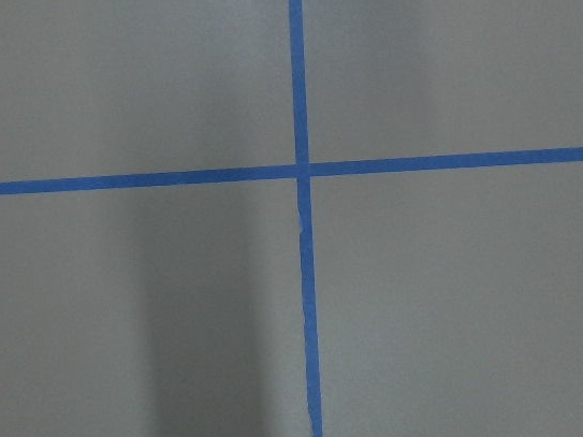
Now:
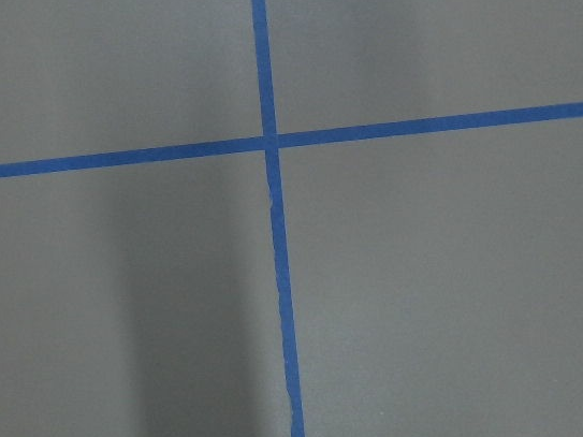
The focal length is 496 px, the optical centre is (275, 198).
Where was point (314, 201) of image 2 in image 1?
[342, 229]
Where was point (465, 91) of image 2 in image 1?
[492, 130]
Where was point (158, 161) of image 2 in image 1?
[193, 184]
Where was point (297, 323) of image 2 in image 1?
[321, 347]
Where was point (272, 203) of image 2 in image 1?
[301, 229]
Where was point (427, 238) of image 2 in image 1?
[451, 270]
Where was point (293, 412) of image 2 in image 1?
[313, 434]
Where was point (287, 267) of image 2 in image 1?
[313, 292]
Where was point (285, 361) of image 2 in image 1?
[307, 383]
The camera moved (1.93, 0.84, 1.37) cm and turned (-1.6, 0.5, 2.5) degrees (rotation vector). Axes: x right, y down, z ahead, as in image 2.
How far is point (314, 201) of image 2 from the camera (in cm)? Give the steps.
Same point in image 1: (342, 229)
Lens distortion: small
Corrected for the turn = (342, 229) rotated by (1.6, -0.5, -2.5) degrees = (338, 212)
Disparity in x = 338 - 314 = 24 px
Pixels from centre = 338 - 275 = 63 px
Depth = (focal length × move right - pixels from centre × move ahead) / disparity = (496 × 1.93 - 63 × 1.37) / 24 = (957.28 - 86.31) / 24 = 870.97 / 24 = 36.3 cm
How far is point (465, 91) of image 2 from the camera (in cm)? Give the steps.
Same point in image 1: (492, 130)
Lens distortion: small
Corrected for the turn = (492, 130) rotated by (1.6, -0.5, -2.5) degrees = (484, 107)
Disparity in x = 484 - 465 = 19 px
Pixels from centre = 484 - 275 = 209 px
Depth = (focal length × move right - pixels from centre × move ahead) / disparity = (496 × 1.93 - 209 × 1.37) / 19 = (957.28 - 286.33) / 19 = 670.95 / 19 = 35.3 cm
